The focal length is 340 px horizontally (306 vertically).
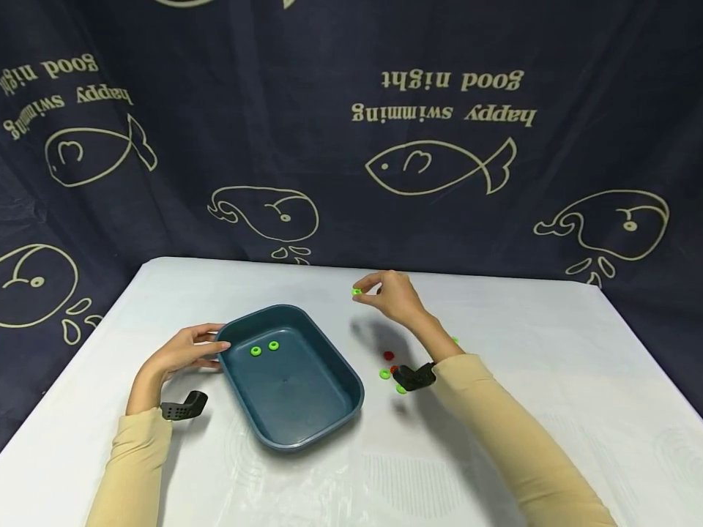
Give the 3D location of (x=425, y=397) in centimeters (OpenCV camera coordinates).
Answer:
(11.2, 23.0, 54.5)

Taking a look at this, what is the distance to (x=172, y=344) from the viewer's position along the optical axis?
18.19 inches

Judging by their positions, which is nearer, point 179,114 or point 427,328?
point 427,328

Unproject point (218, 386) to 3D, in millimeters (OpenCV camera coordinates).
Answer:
(-214, 221, 528)

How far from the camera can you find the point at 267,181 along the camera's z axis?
573mm

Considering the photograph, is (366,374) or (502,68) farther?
(366,374)

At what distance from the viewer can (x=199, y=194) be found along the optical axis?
2.053 feet

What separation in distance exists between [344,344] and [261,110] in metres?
0.44

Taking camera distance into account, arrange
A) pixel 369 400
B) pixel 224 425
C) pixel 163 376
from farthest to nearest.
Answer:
pixel 369 400 > pixel 224 425 > pixel 163 376

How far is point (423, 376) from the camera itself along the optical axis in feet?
1.47

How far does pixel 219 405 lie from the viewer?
50.2 centimetres

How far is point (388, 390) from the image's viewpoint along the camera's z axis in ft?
1.80

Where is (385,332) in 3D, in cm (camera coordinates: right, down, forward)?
(6.1, 14.2, 64.3)

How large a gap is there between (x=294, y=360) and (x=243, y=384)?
0.09 m

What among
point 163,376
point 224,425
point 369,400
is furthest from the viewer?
point 369,400

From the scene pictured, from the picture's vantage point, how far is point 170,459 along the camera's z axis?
438mm

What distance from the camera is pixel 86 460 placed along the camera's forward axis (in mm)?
409

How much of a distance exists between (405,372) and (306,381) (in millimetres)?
174

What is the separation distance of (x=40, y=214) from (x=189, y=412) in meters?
0.39

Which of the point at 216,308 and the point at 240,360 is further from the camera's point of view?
the point at 216,308

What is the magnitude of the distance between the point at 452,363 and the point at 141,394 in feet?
1.25

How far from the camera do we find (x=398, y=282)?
507mm

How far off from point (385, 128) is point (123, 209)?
536mm
